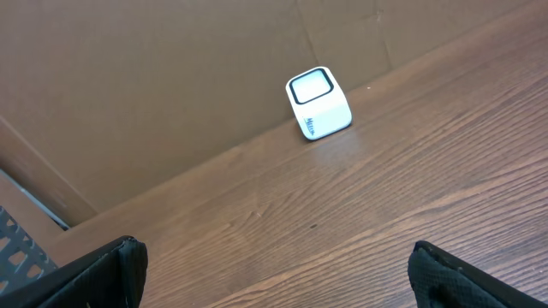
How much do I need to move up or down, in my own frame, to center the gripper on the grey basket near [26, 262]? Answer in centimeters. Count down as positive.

13.8

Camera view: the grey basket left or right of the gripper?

left

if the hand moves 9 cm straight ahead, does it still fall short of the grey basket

yes

